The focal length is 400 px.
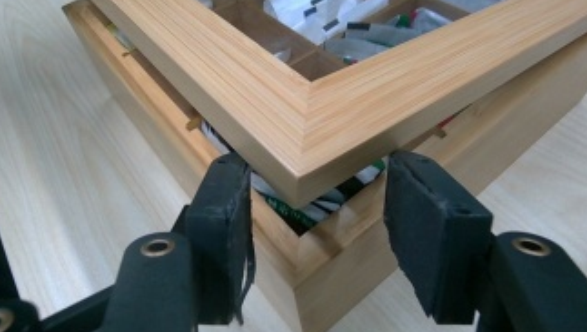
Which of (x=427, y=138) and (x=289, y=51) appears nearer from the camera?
(x=427, y=138)

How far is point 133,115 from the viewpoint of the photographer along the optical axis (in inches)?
9.47

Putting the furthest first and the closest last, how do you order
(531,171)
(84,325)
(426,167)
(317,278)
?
(531,171) > (317,278) > (426,167) > (84,325)

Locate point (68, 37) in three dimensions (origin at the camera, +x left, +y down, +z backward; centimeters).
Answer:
(20.5, -11.7, -34.9)

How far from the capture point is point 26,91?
0.306 metres

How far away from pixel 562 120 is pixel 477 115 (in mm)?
131

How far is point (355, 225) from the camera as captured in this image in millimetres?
129

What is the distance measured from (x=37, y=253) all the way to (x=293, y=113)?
19.9cm

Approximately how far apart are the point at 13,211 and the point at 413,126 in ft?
0.804

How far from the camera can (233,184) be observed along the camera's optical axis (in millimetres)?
81

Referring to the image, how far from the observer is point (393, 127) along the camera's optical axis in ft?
0.306

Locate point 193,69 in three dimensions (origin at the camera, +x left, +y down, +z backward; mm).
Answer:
(27, -26, -107)

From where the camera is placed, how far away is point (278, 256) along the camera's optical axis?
0.125m

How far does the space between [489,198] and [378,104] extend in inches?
5.90

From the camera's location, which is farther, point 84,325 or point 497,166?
point 497,166

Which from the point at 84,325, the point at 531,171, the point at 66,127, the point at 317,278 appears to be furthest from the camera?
the point at 66,127

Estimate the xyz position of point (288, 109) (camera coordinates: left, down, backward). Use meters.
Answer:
(0.001, -0.013, -0.094)

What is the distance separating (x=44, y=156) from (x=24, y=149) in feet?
0.063

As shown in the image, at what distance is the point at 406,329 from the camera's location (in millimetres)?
179

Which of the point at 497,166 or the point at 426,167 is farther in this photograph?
the point at 497,166

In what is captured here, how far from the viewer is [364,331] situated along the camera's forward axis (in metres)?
0.180

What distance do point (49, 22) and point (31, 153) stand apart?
17.3cm

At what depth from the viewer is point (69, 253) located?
0.216 meters
